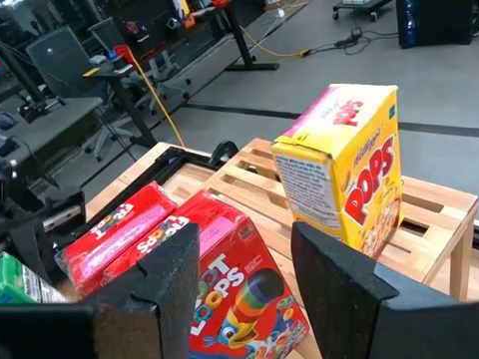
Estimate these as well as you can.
[request] To centre the red box @ (140, 213) in view, should the wrist camera pan right or left?
[reply] Left
[request] If the red box @ (140, 213) gets towed away from the middle of the image, which side goes last, left or right?
[reply] Right
